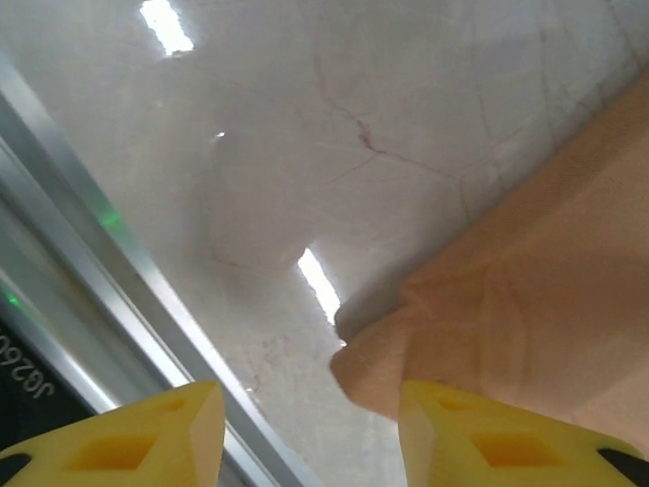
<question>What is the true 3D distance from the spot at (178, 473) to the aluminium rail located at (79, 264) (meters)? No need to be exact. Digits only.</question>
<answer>0.08</answer>
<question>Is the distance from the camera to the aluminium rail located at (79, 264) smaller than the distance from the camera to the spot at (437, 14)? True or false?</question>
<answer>False.</answer>
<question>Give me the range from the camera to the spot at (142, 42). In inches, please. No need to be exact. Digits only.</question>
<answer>3</answer>
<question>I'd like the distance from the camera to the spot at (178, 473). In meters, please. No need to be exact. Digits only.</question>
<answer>0.06</answer>
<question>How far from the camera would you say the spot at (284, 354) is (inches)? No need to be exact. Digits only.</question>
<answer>4</answer>
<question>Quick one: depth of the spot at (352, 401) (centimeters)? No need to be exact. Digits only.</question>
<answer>12</answer>
